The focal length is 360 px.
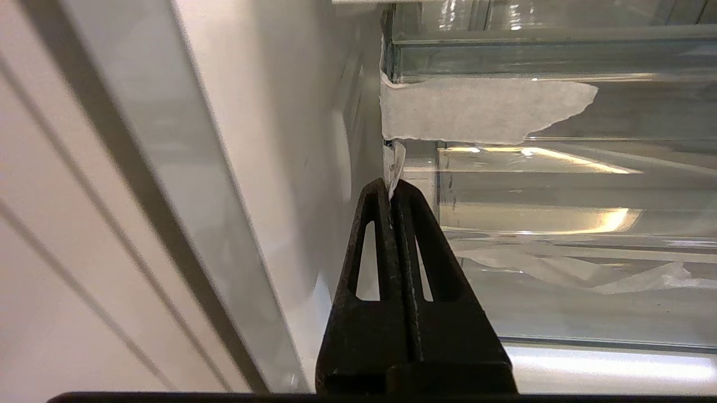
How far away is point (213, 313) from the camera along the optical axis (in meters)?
0.24
